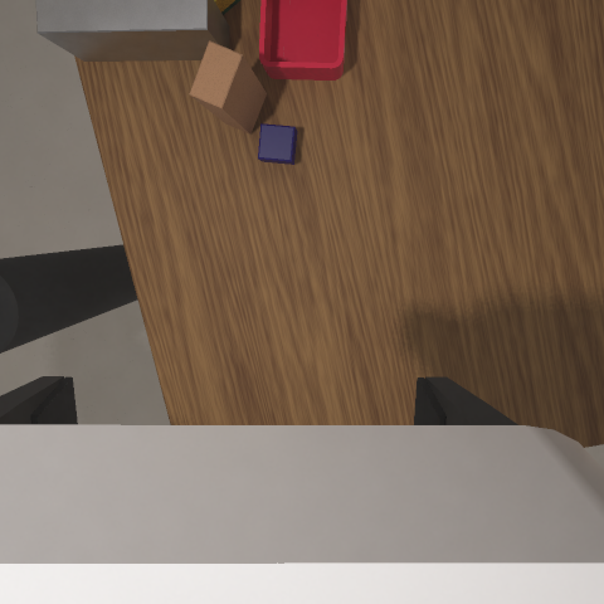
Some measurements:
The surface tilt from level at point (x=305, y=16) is 0°.
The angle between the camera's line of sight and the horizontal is 81°.
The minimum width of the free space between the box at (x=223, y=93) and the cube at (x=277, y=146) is 0.010 m.
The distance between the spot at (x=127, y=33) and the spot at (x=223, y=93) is 0.106 m.
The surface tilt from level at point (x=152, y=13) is 0°.
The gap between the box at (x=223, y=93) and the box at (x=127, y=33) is 0.021 m.
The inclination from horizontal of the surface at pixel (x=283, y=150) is 1°.
